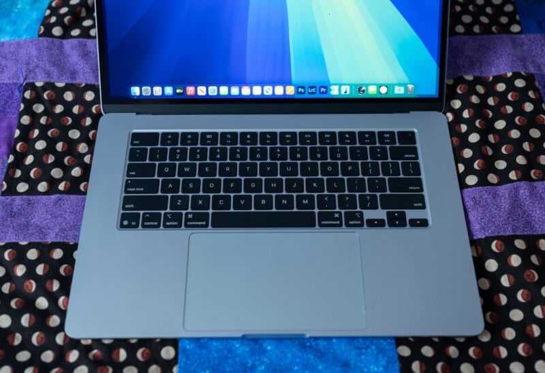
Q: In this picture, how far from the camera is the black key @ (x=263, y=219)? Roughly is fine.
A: 70 cm.
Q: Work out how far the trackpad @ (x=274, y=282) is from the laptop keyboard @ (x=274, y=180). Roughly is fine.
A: 10 cm.
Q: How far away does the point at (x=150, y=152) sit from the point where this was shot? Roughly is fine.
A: 74 cm.
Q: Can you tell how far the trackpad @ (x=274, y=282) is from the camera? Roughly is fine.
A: 67 cm.
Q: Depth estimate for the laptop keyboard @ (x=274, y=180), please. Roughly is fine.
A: 72 cm.
